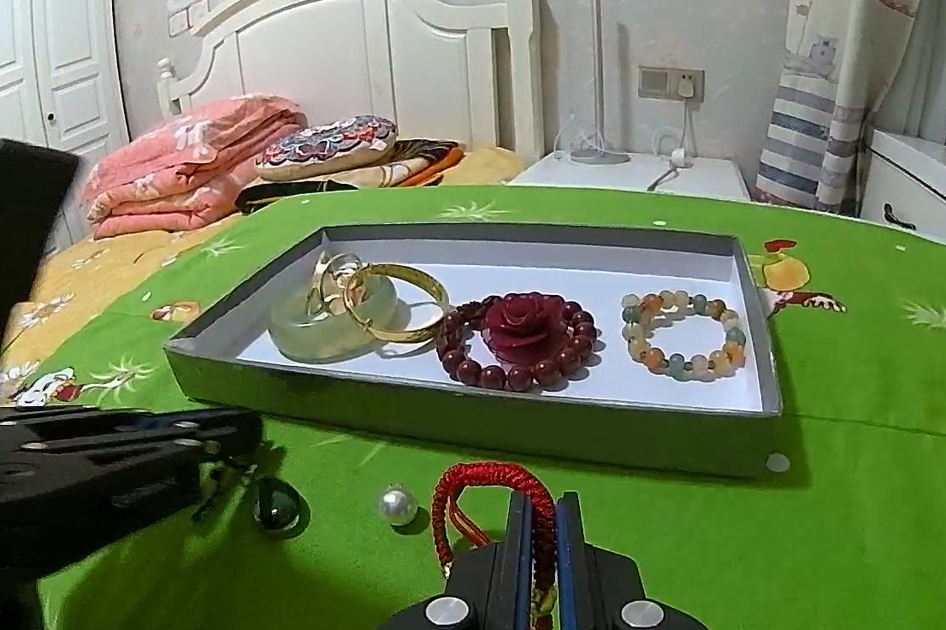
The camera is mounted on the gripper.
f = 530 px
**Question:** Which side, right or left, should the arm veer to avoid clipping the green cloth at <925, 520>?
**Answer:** left

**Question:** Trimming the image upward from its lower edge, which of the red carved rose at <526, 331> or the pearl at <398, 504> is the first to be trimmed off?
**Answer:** the pearl

